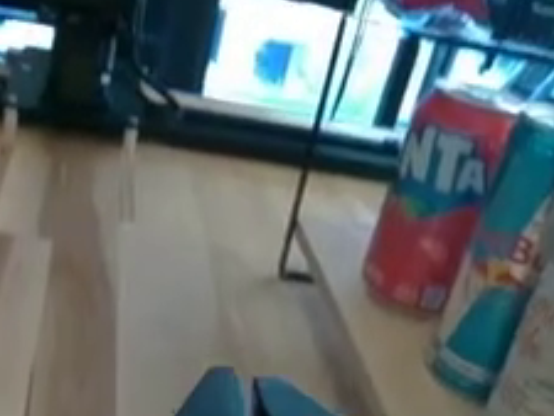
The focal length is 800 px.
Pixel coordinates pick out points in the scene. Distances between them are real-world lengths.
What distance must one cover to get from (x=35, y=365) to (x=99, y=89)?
0.38 meters

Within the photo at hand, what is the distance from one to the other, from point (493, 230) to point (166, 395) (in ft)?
0.59

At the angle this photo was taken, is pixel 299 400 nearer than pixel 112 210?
Yes

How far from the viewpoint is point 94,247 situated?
53.2 centimetres

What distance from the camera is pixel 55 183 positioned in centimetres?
61.5

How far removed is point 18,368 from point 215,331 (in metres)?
0.13

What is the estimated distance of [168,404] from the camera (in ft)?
1.31

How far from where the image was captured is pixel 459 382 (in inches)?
15.39

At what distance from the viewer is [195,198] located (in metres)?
0.66

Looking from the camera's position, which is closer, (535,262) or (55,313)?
(535,262)

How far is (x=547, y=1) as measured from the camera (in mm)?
2399

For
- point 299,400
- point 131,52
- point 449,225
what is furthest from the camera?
point 131,52

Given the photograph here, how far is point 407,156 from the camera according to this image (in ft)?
1.44

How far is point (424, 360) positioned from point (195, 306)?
15.2 centimetres

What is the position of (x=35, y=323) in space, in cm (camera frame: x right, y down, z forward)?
(-13.5, 6.5, 43.5)

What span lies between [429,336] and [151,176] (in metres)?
0.32

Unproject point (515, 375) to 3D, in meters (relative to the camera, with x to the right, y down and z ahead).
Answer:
(0.094, 0.067, 0.326)

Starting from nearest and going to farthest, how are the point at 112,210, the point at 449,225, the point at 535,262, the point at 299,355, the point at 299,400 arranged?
the point at 299,400
the point at 535,262
the point at 449,225
the point at 299,355
the point at 112,210

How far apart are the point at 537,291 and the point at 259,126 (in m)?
0.52

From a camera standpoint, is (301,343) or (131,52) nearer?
(301,343)

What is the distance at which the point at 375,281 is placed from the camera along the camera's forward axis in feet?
1.51

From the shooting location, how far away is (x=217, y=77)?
12.207 ft

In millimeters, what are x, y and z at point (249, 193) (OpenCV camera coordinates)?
(-25, -12, 695)
